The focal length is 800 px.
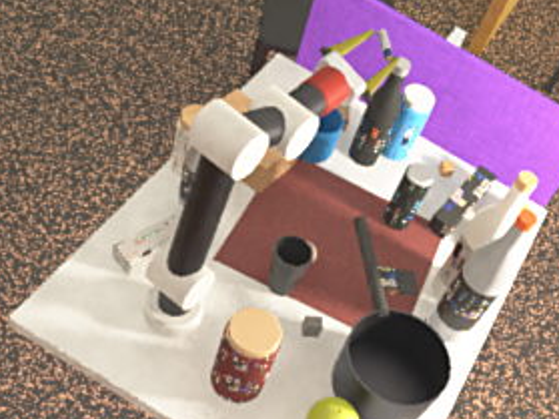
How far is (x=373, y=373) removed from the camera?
126.5cm

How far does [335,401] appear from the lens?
114.6 centimetres

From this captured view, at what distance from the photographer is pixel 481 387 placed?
2.43m

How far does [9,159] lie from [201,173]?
1734mm

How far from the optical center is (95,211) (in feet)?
8.34

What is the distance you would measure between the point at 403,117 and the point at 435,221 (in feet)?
0.67

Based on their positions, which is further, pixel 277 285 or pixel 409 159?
pixel 409 159

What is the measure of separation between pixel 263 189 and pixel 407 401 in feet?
1.54

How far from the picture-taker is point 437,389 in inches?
47.88

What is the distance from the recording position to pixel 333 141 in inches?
59.72

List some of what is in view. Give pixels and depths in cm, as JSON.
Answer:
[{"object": "jar", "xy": [407, 123], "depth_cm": 152.1}, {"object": "pot", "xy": [389, 357], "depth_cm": 129.2}, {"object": "box", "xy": [461, 203], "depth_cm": 151.1}, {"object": "bottle", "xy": [481, 281], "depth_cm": 121.6}]

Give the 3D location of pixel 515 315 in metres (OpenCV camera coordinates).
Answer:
(0.802, 0.356, 2.649)

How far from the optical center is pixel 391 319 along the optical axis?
1.26m

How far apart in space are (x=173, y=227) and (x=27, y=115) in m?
1.58

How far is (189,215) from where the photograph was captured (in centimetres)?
108.1

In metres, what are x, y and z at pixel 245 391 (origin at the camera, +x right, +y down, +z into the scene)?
(-0.051, 0.266, 1.153)
